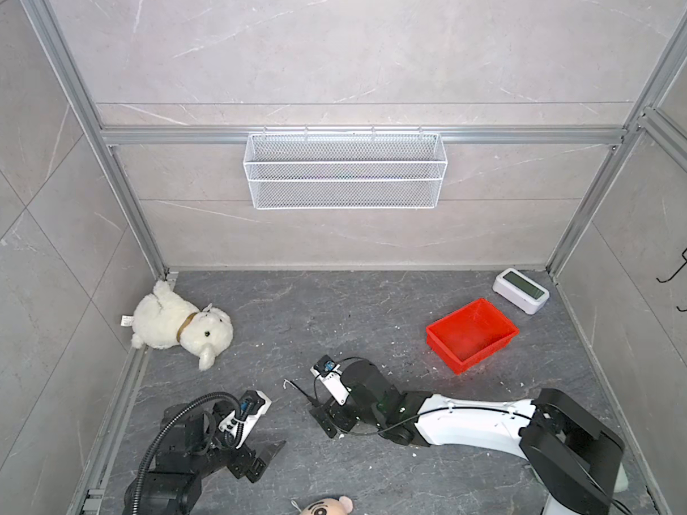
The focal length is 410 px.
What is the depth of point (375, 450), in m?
0.888
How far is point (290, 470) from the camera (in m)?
0.862
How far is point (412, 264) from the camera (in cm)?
126.6
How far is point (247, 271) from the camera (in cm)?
123.8
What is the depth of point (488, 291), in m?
1.185
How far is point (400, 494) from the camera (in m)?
0.832
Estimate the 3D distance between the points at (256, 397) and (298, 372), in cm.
33.1
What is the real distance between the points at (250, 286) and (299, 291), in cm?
14.5
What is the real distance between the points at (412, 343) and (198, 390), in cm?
54.0
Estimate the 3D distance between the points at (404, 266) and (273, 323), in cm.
44.6
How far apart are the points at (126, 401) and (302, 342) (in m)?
0.442
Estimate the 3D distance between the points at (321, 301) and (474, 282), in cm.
45.3
